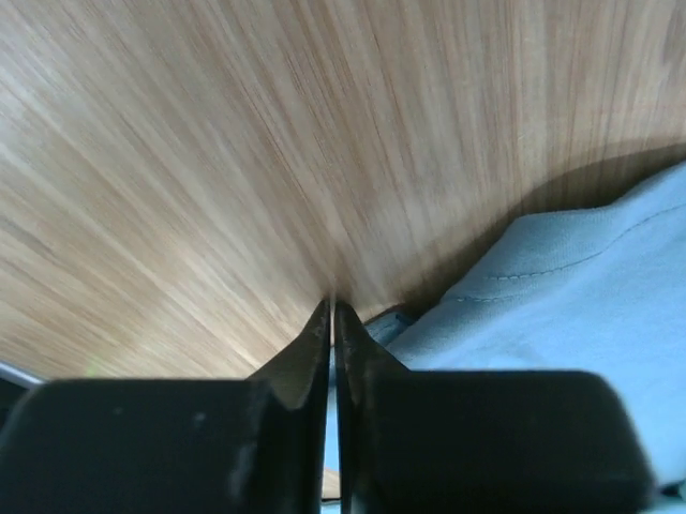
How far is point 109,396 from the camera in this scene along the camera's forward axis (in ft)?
0.109

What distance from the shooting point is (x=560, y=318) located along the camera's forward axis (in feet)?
0.499

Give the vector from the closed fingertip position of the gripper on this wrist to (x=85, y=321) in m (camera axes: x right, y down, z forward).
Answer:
(-0.093, 0.005, 0.006)

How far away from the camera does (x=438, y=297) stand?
145 mm

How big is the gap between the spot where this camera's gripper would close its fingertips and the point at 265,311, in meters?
0.025

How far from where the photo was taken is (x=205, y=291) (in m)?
0.142

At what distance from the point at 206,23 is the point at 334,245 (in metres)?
0.066

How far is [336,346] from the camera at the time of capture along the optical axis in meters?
0.101

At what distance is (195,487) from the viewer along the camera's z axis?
2.9 centimetres

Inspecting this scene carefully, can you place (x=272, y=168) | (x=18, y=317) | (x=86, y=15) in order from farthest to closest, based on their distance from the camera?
1. (x=18, y=317)
2. (x=272, y=168)
3. (x=86, y=15)

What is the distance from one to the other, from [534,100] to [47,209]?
12.3cm

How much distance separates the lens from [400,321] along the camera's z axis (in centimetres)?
15.0

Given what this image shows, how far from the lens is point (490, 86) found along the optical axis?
0.282 ft

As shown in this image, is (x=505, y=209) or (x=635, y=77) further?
(x=505, y=209)

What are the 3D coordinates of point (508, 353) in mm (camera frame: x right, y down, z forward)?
(65, 38, 166)

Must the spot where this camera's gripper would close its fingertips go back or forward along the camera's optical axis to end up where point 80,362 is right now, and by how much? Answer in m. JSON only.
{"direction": "forward", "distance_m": 0.031}

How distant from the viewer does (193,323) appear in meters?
0.157

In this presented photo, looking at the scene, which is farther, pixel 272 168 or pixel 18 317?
pixel 18 317

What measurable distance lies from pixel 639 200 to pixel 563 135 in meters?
0.025

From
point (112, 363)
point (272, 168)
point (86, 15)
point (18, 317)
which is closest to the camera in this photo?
point (86, 15)

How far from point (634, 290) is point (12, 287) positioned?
0.679ft

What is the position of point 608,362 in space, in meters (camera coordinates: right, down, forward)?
(0.115, 0.045, 0.181)

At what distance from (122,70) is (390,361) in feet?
0.267

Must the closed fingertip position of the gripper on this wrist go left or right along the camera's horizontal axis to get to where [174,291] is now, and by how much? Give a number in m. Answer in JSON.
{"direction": "left", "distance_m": 0.054}

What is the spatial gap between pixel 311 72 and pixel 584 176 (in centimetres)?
7.2

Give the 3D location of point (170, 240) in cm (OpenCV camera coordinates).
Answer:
(-5.0, -0.6, 12.1)

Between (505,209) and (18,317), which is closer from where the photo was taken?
(505,209)
